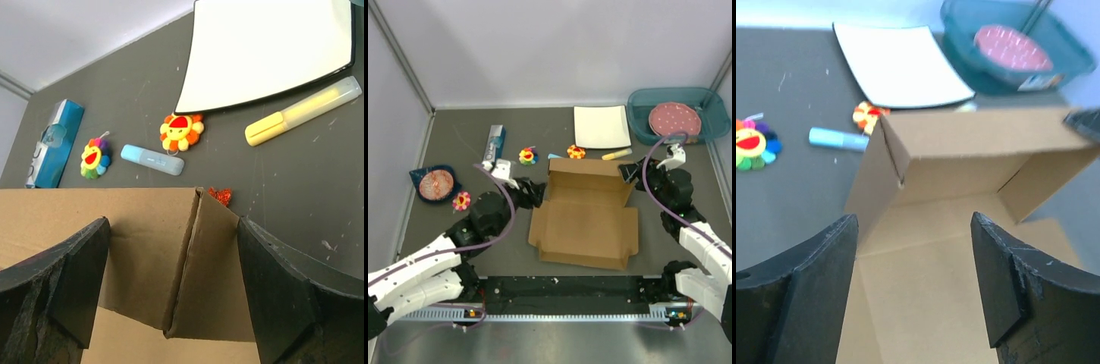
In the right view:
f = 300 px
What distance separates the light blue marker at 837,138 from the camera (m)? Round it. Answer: 0.42 m.
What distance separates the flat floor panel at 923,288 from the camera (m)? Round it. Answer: 0.36 m.
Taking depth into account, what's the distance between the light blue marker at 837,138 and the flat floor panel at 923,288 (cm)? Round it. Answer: 23 cm.
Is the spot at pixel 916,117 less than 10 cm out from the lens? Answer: Nope.
